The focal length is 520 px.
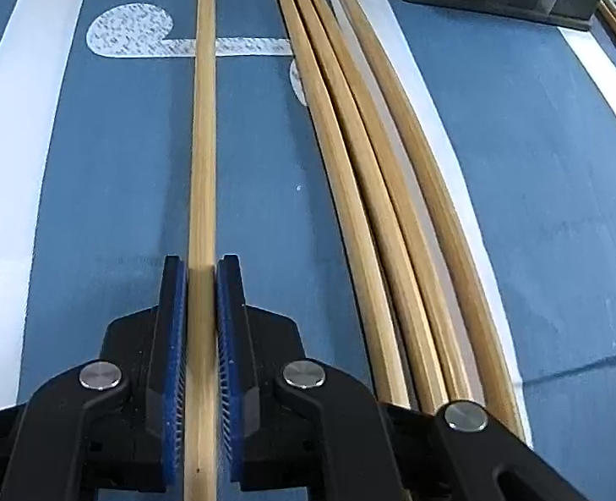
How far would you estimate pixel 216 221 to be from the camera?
142 millimetres

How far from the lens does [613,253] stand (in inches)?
6.71

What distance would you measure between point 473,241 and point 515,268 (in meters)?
0.017

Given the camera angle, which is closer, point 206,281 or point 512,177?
point 206,281

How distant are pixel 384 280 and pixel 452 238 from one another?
26 mm

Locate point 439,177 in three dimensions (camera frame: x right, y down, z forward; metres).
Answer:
(0.043, -0.022, 0.163)

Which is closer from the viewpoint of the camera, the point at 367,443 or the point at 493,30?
the point at 367,443

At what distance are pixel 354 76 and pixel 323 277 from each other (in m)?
0.076

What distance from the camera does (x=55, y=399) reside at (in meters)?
0.069

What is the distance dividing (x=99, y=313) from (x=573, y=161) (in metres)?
0.178

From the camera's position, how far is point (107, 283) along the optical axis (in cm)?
12.6

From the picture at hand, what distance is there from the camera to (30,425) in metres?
0.063

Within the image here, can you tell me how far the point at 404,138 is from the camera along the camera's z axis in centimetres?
17.1

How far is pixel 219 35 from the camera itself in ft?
0.582

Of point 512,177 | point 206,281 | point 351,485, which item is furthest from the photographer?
point 512,177

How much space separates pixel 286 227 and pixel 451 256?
0.050m

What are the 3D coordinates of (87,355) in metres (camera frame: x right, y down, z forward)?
(-0.051, 0.027, 0.116)

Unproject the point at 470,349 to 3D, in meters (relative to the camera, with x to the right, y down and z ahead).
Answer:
(0.046, 0.029, 0.141)

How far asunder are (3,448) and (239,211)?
0.309 ft

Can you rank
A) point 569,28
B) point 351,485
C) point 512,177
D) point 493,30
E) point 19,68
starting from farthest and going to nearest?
1. point 569,28
2. point 493,30
3. point 512,177
4. point 19,68
5. point 351,485

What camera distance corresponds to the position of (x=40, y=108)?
0.145 m

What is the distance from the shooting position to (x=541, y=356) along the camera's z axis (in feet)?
0.474

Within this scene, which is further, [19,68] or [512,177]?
[512,177]
